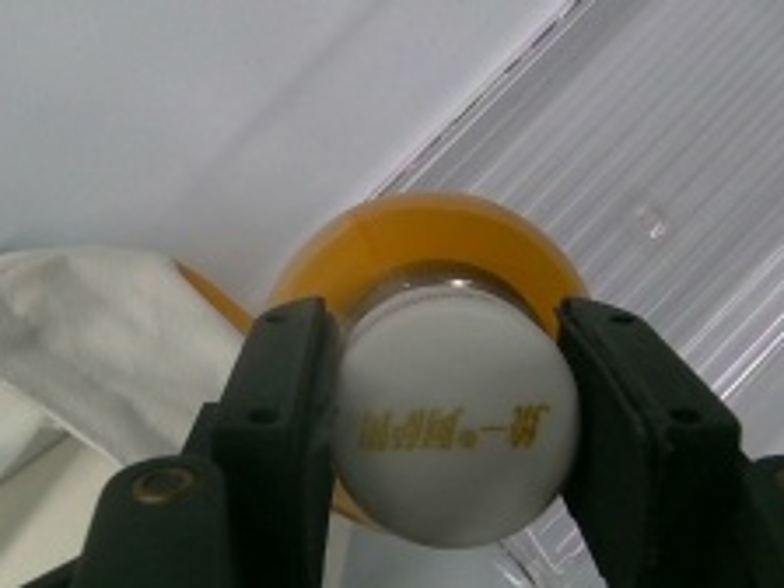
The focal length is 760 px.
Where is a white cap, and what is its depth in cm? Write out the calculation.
Location: (456, 425)
Edges: (455, 288), (455, 544)
Span in the image = 544 - 288 = 256 px
Physical span ≈ 3.1 cm
Depth = focal length * physical span / span in the image = 760 * 3.1 / 256 = 9.2 cm
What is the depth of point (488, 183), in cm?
28.7
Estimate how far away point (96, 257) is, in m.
0.206
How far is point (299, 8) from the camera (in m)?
0.278
